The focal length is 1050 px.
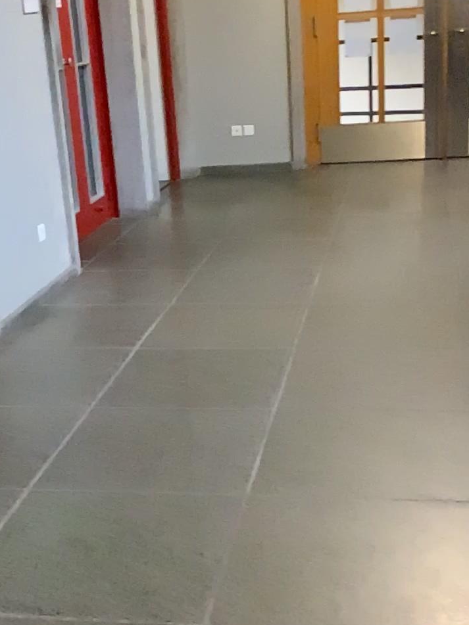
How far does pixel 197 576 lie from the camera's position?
2.67 m

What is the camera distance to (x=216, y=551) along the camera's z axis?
2789mm

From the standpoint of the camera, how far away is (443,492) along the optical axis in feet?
10.0

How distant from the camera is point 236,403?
3806 mm

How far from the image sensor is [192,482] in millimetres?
3203

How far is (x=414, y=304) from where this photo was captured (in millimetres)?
4791

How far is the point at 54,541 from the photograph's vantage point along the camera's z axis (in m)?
2.89

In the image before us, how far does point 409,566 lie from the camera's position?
267cm
